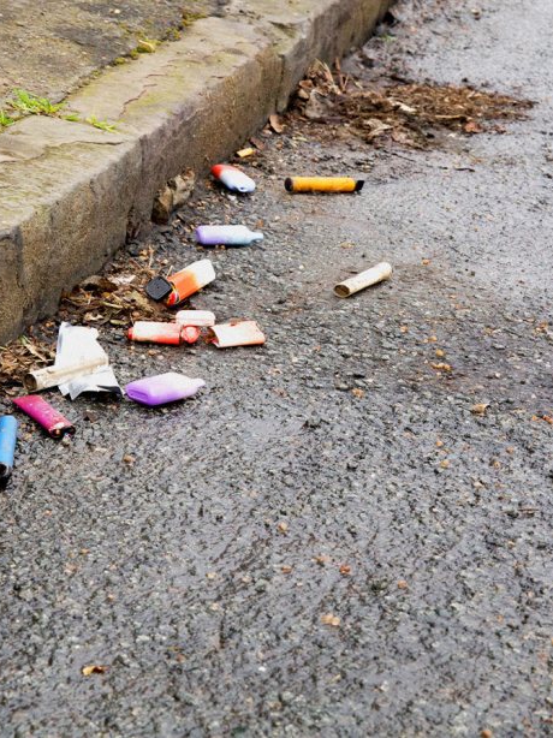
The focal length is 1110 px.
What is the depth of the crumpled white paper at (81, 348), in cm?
276.6
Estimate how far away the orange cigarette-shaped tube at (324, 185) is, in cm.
389.6
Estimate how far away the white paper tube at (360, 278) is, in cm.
323.0
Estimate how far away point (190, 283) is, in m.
3.166
